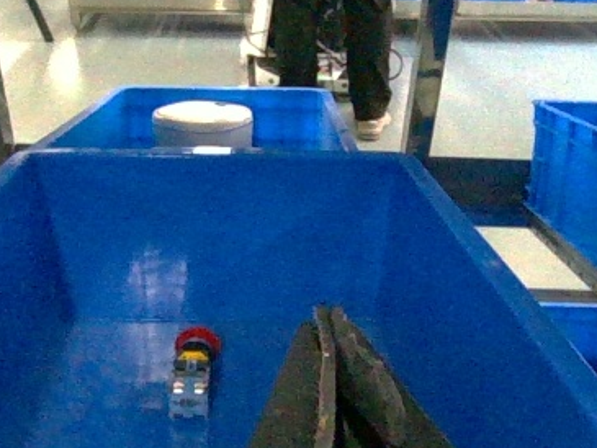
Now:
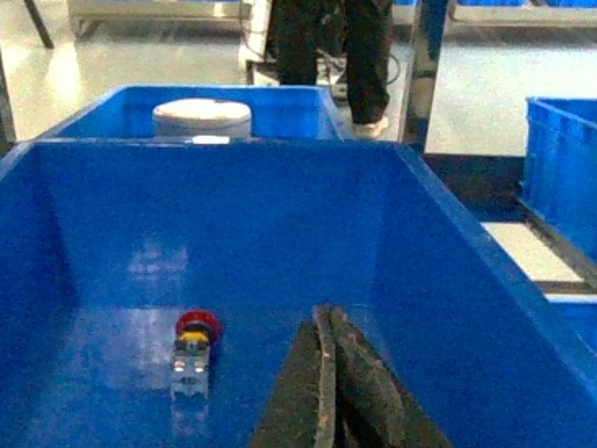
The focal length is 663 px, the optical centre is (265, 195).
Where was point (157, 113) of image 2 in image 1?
[157, 116]
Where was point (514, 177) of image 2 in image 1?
[520, 181]
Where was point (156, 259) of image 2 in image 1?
[155, 271]
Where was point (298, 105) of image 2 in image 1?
[300, 107]
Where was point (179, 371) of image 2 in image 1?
[178, 393]
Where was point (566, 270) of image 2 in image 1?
[573, 278]
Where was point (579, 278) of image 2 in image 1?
[587, 287]
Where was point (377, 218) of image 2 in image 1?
[381, 230]
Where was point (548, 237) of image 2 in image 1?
[555, 244]
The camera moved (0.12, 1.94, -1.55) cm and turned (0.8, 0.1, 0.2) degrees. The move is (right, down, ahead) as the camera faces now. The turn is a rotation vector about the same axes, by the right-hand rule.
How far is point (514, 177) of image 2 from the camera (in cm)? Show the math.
Same point in image 1: (520, 181)
Lens distortion: small
Corrected for the turn = (520, 181) rotated by (-0.8, -0.1, -0.2) degrees = (519, 189)
Disparity in y = 189 − 177 = 12 px
Pixels from centre = 189 − 195 = -6 px
Depth = (focal length × move down − pixels from centre × move ahead) ÷ disparity = (663 × 1.94 − (-6) × (-1.55)) ÷ 12 = (1286.22 − 9.3) ÷ 12 = 1276.92 ÷ 12 = 106.4 cm
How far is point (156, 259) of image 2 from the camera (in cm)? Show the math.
Same point in image 1: (155, 271)
Lens distortion: small
Corrected for the turn = (155, 271) rotated by (-0.8, -0.1, -0.2) degrees = (154, 281)
Disparity in y = 281 − 259 = 22 px
Pixels from centre = 281 − 195 = 86 px
Depth = (focal length × move down − pixels from centre × move ahead) ÷ disparity = (663 × 1.94 − 86 × (-1.55)) ÷ 22 = (1286.22 − (-133.3)) ÷ 22 = 1419.52 ÷ 22 = 64.5 cm
